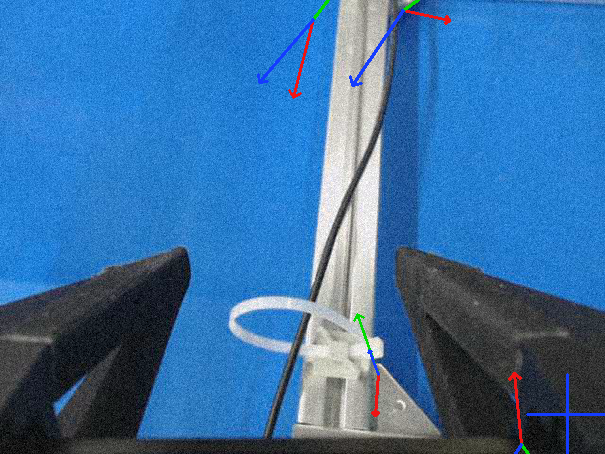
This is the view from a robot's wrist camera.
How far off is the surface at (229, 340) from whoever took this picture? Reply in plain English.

Measured from the camera, the surface at (229, 340) is 0.299 m away.

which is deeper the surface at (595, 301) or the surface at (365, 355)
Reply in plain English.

Of the surface at (595, 301) and the surface at (365, 355), the one with the larger depth is the surface at (595, 301).

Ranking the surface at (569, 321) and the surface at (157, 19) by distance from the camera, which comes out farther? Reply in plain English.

Out of the surface at (569, 321) and the surface at (157, 19), the one further from the camera is the surface at (157, 19).

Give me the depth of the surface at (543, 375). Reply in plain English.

The z-distance from the camera to the surface at (543, 375) is 0.077 m.

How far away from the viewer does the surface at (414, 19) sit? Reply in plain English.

The range from the camera to the surface at (414, 19) is 0.403 m.

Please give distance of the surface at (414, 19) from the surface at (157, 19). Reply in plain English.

The straight-line distance between the surface at (414, 19) and the surface at (157, 19) is 0.172 m.

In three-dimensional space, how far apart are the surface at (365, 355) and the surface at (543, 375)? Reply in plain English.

The distance separating the surface at (365, 355) and the surface at (543, 375) is roughly 0.181 m.

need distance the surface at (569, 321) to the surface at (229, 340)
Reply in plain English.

The 3D distance between the surface at (569, 321) and the surface at (229, 340) comes to 0.224 m.

